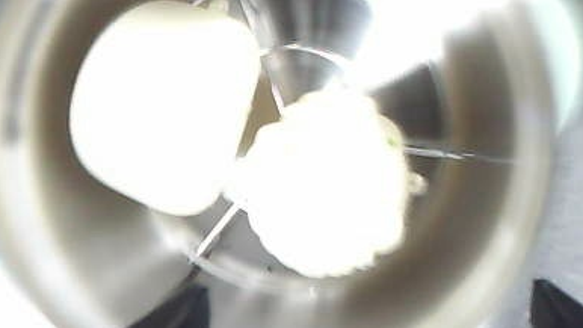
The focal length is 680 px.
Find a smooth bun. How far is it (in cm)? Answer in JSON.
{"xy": [162, 105], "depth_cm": 18.7}
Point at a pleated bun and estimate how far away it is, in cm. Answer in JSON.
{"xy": [322, 179], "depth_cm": 20.2}
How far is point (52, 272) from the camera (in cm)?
18.4
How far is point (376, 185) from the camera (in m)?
0.20
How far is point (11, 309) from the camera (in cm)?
26.4
